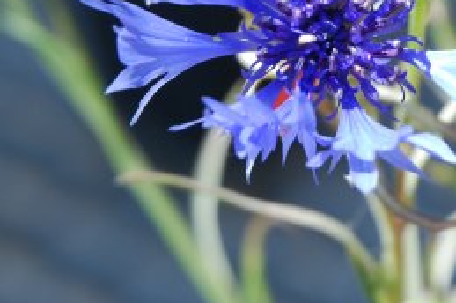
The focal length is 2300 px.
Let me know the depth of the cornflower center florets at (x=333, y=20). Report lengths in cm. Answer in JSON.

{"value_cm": 21.7}

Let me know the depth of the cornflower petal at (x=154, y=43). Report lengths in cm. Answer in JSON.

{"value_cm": 20.7}

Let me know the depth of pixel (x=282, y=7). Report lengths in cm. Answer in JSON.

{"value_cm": 21.8}

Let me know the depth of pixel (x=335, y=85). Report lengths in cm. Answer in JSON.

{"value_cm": 21.4}

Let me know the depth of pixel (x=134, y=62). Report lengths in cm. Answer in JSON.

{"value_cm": 20.6}

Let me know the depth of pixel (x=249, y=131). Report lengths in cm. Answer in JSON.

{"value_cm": 19.9}

